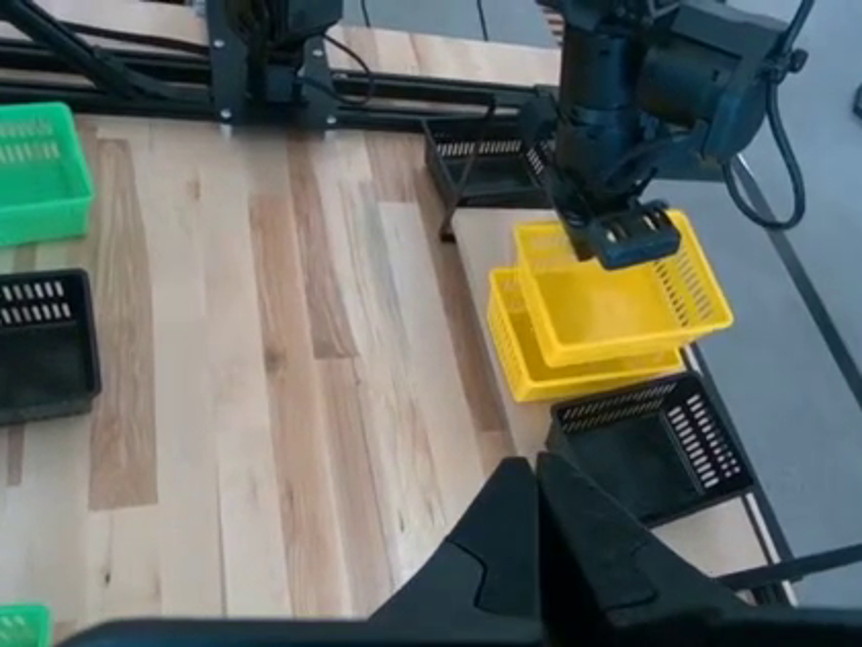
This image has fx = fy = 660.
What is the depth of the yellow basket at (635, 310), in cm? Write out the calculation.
Physical size ~ 15.6 cm
Opposite edges: (524, 298), (711, 270)
Apparent size = sqrt((711 - 524)**2 + (298 - 270)**2) = 189 px
Depth = focal length * physical size / apparent size = 660 * 15.6 / 189 = 54.5 cm
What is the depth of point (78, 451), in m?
0.493
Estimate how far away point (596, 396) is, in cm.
56.1
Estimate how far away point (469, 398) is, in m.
0.613
